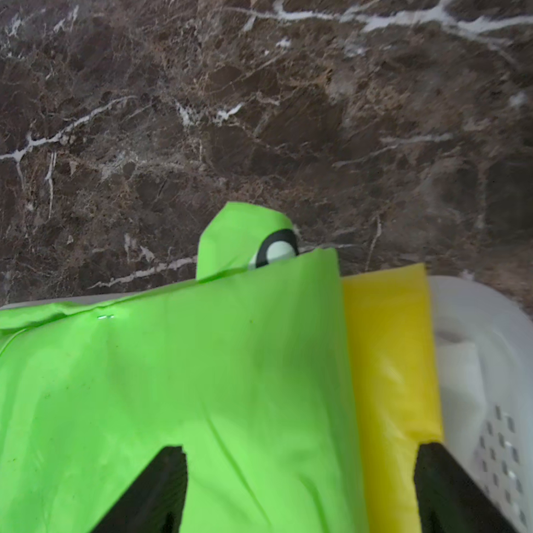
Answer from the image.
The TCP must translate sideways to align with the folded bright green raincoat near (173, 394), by 49 mm left.
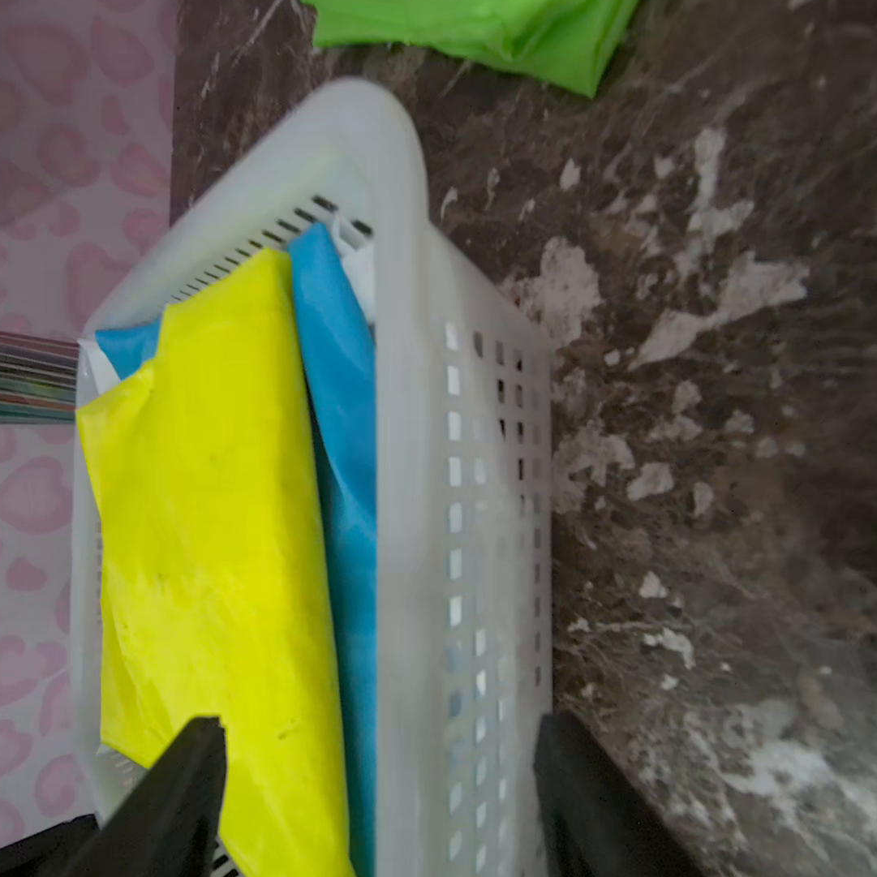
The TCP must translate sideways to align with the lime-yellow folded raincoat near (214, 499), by 54 mm left.
